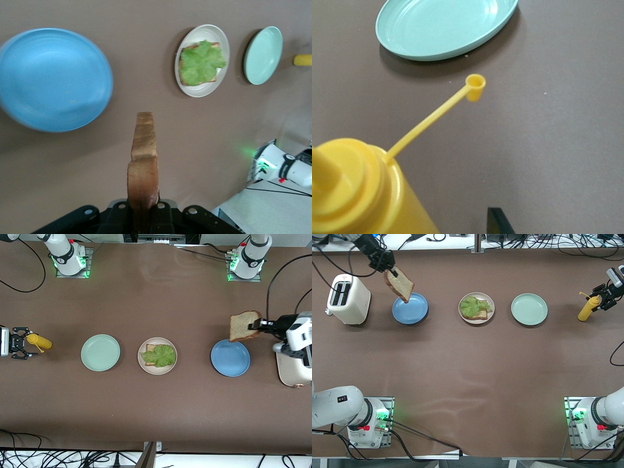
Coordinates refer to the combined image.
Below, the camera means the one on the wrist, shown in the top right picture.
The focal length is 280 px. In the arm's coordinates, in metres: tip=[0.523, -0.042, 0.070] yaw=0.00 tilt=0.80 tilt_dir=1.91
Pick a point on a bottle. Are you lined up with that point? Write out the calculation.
Bottle: pixel (365, 215)
Where the gripper would land, going straight down: (409, 213)
Gap right in the picture ≈ 0.015 m, after correcting for the viewing angle (in raw pixels, the point is left of the landing spot)
Gap up in the picture ≈ -0.021 m
Picture right, in the arm's axes = (cos(yaw), sin(yaw)) = (cos(0.00), sin(0.00)) = (1.000, 0.000)
Picture up, in the arm's axes = (-sin(yaw), cos(yaw)) = (0.000, 1.000)
Move = gap right × picture right + gap up × picture up = 0.015 × (1.000, 0.000) + (-0.021) × (0.000, 1.000) = (0.015, -0.021) m
New position = tip + move = (0.523, -0.042) + (0.015, -0.021) = (0.538, -0.063) m
Distance to move = √(0.015² + (-0.021)²) = 0.026 m
Lined up (within 0.02 m)? 0.026 ≥ 0.02, so no
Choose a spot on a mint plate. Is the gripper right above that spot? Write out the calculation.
Mint plate: pixel (450, 8)
Where the gripper would land, going straight down: (409, 213)
Gap right in the picture ≈ 0.027 m
Gap up in the picture ≈ 0.298 m
Picture right, in the arm's axes = (cos(yaw), sin(yaw)) = (cos(0.00), sin(0.00)) = (1.000, 0.000)
Picture up, in the arm's axes = (-sin(yaw), cos(yaw)) = (0.000, 1.000)
Move = gap right × picture right + gap up × picture up = 0.027 × (1.000, 0.000) + 0.298 × (0.000, 1.000) = (0.027, 0.298) m
New position = tip + move = (0.523, -0.042) + (0.027, 0.298) = (0.550, 0.256) m
Distance to move = √(0.027² + 0.298²) = 0.299 m
Lined up (within 0.02 m)? 0.299 ≥ 0.02, so no
